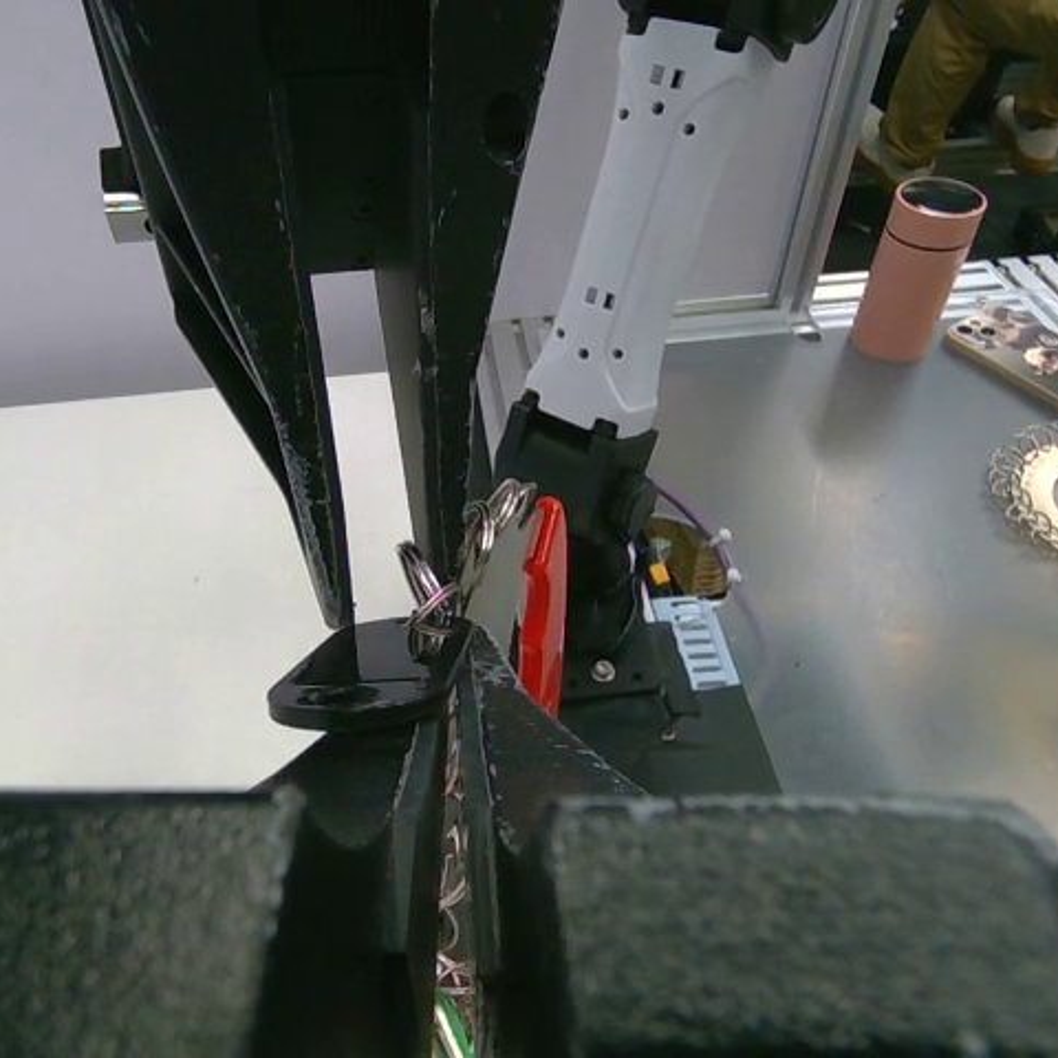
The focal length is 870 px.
Report the depth value at the pink cylinder.
Options: 1080 mm | 644 mm | 3040 mm | 1812 mm
Answer: 644 mm
Report the depth value at the phone at x=1008, y=340.
Options: 446 mm | 723 mm
Answer: 723 mm
Find the true width of the pink cylinder.
Options: 64 mm | 122 mm
Answer: 64 mm
how far apart the phone at x=1008, y=340 and the pink cylinder at x=933, y=221
Options: 16 mm | 34 mm | 72 mm | 151 mm
Answer: 151 mm
